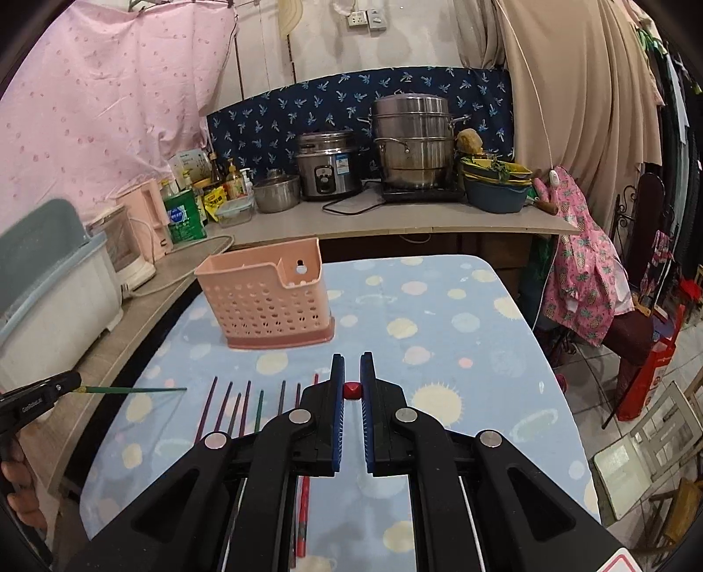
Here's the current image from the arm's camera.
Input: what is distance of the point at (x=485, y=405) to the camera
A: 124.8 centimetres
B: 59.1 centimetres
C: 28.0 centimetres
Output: C
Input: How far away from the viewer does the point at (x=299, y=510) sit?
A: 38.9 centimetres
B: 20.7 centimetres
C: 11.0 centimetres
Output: B
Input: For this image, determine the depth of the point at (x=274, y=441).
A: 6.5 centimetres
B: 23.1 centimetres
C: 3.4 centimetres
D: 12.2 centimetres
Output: A
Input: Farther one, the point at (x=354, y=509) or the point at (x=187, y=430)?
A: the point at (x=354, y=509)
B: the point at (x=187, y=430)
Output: B
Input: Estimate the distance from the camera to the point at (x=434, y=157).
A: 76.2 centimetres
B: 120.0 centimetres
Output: A
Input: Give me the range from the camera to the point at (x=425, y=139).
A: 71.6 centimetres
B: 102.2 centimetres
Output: A
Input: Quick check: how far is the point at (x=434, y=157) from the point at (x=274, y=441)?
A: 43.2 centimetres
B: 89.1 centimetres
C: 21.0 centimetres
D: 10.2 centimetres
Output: B
